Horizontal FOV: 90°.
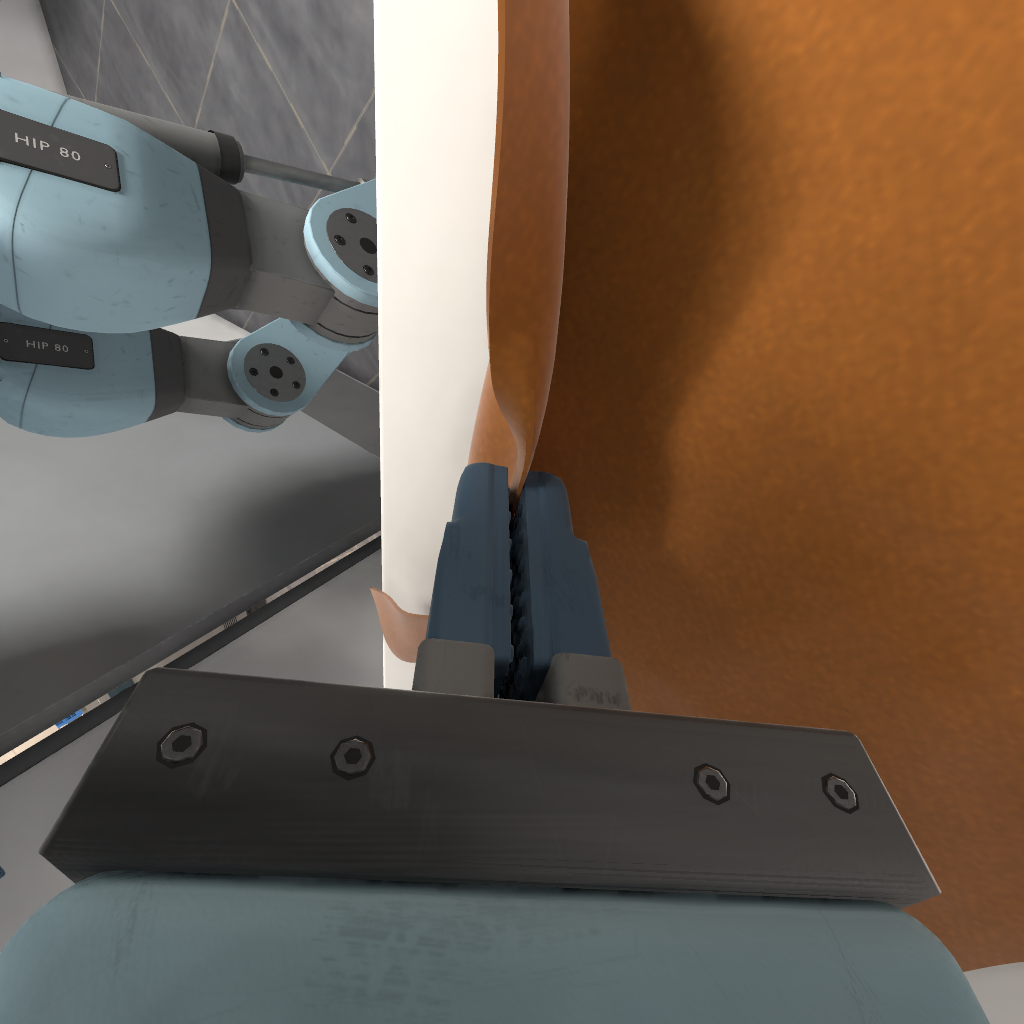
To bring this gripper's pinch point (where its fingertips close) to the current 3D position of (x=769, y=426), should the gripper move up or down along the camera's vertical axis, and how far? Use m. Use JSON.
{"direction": "up", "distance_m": 0.022}

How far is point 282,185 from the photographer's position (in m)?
1.385

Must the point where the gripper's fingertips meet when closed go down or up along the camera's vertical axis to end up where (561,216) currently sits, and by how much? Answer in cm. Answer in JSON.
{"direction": "up", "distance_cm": 5.6}

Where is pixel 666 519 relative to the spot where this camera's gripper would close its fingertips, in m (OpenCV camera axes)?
(0.043, -0.002, 0.002)

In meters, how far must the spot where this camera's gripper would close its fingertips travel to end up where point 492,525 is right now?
0.030

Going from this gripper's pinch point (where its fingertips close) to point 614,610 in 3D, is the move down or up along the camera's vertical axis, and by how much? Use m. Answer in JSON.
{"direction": "down", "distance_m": 0.027}

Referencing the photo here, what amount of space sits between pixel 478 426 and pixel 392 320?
5.2 cm

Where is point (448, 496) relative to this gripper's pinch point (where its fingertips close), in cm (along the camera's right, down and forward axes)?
(-2.0, -0.9, 5.3)

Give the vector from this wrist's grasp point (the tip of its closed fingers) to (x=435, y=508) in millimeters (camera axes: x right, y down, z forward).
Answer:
(-26, -5, 60)

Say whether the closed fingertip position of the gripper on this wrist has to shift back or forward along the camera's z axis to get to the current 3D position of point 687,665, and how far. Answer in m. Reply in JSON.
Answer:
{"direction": "forward", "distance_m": 0.019}

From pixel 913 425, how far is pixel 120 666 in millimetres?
930

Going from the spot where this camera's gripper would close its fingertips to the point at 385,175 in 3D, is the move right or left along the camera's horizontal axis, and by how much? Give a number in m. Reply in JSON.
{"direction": "left", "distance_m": 0.032}

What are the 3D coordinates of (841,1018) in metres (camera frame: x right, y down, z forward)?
(0.031, 0.047, 0.048)

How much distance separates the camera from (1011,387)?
0.084m

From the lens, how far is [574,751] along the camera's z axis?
0.206ft

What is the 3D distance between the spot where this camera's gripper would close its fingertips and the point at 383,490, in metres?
0.091

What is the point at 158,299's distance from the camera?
1.516 feet

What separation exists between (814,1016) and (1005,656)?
0.089m

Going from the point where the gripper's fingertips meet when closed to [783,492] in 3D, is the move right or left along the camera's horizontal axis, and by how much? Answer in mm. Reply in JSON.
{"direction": "right", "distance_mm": 62}

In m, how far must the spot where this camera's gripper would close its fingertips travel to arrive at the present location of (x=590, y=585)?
0.042
